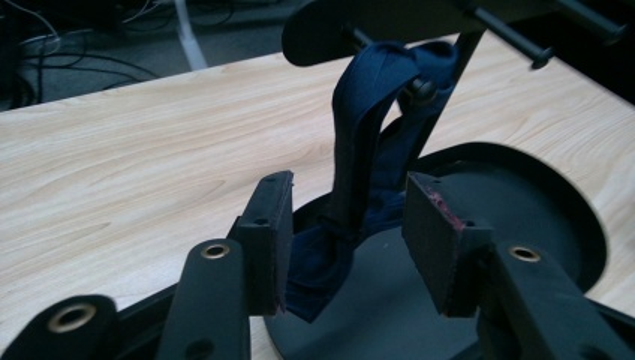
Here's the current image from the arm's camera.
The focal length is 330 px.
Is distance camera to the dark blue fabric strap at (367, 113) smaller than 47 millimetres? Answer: no
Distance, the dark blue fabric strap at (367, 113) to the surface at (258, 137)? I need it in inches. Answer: approximately 10.0 inches
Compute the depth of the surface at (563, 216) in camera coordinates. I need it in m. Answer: approximately 0.305 metres
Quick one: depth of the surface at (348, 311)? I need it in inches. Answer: approximately 9.4 inches
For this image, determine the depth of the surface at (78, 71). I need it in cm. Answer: approximately 136.3 centimetres
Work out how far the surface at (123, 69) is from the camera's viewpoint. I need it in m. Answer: approximately 1.397 metres
